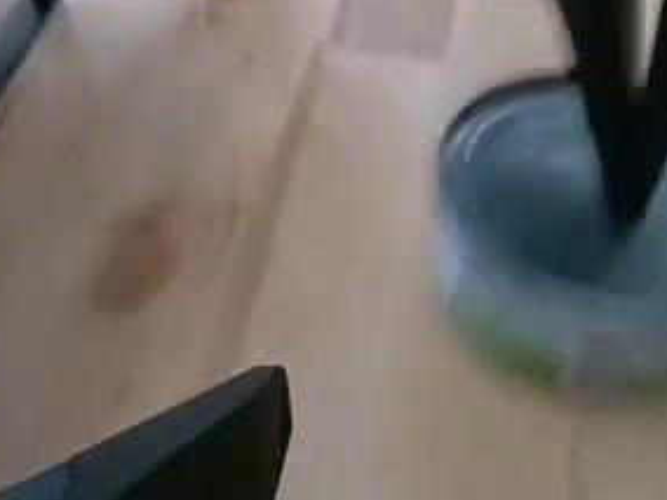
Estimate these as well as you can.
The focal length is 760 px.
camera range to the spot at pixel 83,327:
192 mm
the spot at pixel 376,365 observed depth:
182 mm
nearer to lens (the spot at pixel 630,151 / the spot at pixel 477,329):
the spot at pixel 630,151
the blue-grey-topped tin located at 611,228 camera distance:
171 mm
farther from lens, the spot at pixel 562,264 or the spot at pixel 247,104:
the spot at pixel 247,104
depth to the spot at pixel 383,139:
231 mm
